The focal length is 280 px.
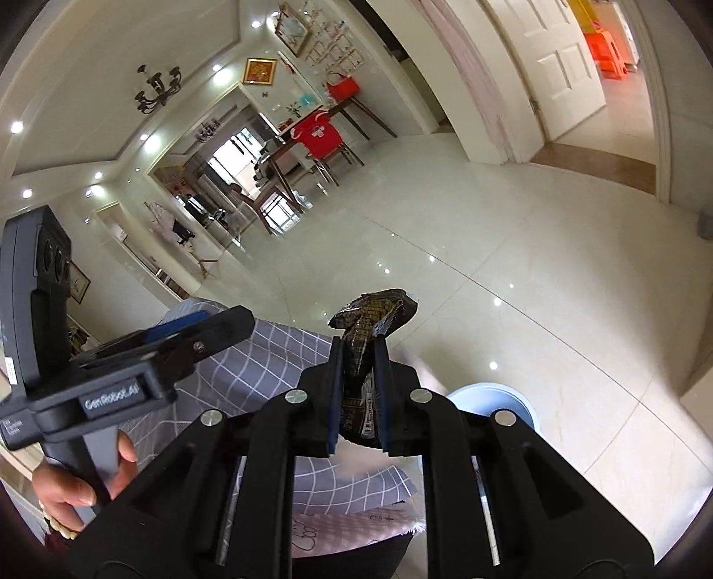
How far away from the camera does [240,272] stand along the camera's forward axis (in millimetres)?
3154

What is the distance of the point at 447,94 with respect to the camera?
131.9 cm

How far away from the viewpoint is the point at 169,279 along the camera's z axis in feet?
12.733

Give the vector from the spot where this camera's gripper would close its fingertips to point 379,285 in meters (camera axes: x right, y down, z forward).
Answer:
(0.107, 0.006, 1.282)

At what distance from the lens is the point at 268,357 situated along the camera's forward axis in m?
0.410

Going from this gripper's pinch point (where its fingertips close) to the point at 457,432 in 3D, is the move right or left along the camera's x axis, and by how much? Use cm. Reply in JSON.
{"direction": "right", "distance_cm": 2.6}

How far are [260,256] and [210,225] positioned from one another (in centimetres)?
242.6

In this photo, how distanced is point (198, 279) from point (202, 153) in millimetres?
2440

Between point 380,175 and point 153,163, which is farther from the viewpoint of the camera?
point 153,163

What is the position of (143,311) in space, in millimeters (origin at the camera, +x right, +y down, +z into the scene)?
(-3001, 484, 2955)

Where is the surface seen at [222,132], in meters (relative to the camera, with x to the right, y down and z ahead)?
(-2.602, -2.760, 4.261)

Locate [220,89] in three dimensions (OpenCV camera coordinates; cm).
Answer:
(-240.5, -326.4, 353.5)

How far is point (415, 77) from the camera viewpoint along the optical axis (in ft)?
7.421

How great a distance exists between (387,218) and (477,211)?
65.9cm

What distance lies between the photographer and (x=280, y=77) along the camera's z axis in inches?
149.64

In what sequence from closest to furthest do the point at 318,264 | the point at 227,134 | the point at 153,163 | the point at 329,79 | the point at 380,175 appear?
the point at 318,264 < the point at 380,175 < the point at 329,79 < the point at 153,163 < the point at 227,134

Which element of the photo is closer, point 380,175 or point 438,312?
point 438,312

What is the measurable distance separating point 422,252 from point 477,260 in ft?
1.058

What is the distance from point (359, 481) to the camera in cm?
34.1

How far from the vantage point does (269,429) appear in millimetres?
66

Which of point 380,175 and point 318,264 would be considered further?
point 380,175

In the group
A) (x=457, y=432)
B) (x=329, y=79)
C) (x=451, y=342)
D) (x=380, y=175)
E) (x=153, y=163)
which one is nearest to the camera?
(x=457, y=432)

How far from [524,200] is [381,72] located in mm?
2088

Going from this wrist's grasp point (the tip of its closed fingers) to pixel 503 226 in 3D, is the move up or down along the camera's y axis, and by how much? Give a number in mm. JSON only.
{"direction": "up", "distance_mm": 271}

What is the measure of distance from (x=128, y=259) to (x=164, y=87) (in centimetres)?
241.4

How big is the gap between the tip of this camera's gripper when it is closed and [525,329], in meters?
0.864

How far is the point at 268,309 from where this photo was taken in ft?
6.603
